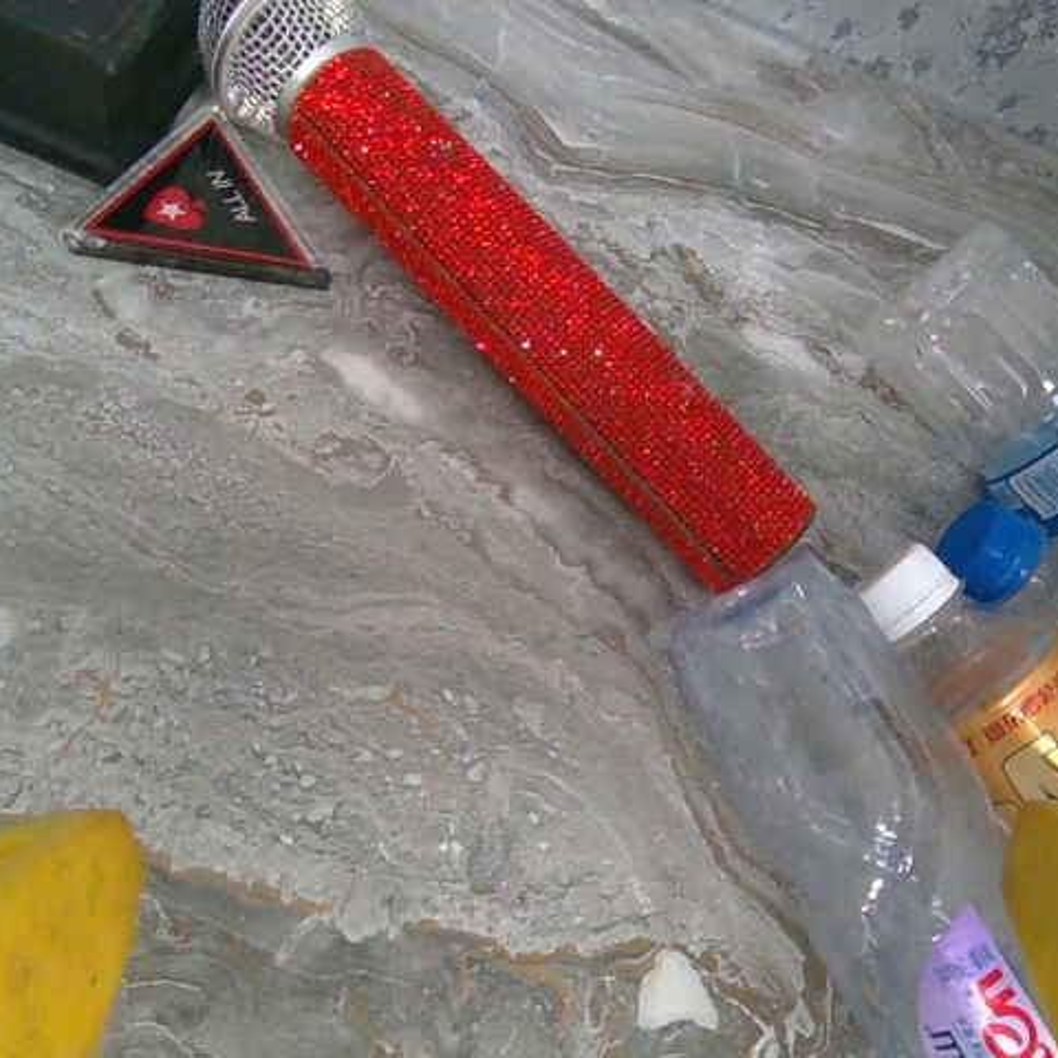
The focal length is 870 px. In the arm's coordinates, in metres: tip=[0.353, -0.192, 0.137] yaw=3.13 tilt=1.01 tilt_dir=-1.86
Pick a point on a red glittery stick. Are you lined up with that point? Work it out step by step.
Red glittery stick: pixel (545, 331)
Going straight down, the gripper lands at: (354, 929)
Offset right in the picture ≈ 0.028 m
Offset up in the picture ≈ 0.148 m
Picture right, in the arm's axes = (cos(yaw), sin(yaw)) = (cos(3.13), sin(3.13)) = (-1.000, 0.012)
Picture up, in the arm's axes = (-sin(yaw), cos(yaw)) = (-0.012, -1.000)
Move = offset right × picture right + offset up × picture up = 0.028 × (-1.000, 0.012) + 0.148 × (-0.012, -1.000) = (-0.030, -0.148) m
Target = tip + move = (0.353, -0.192) + (-0.030, -0.148) = (0.323, -0.340) m
Length of the move = √((-0.030)² + (-0.148)²) = 0.151 m
Lined up (within 0.02 m)? 0.151 ≥ 0.02, so no
